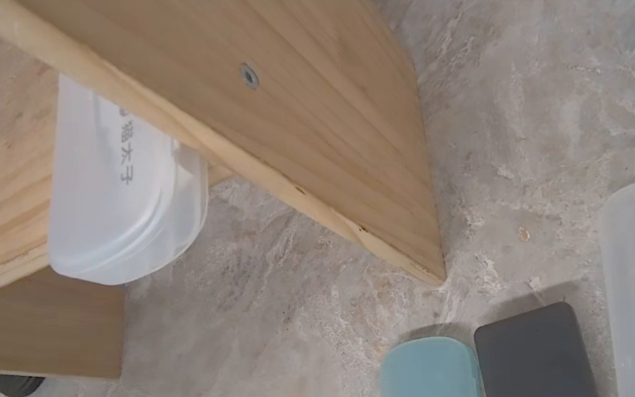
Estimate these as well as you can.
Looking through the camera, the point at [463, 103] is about 0.401 m away.
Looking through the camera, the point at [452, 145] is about 0.393 m away.
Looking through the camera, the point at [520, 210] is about 0.339 m away.
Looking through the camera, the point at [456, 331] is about 0.340 m away.
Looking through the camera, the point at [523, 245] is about 0.330 m away.
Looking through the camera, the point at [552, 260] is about 0.312 m away.
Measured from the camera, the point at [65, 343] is 0.529 m away.
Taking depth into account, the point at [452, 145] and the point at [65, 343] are 0.421 m apart.
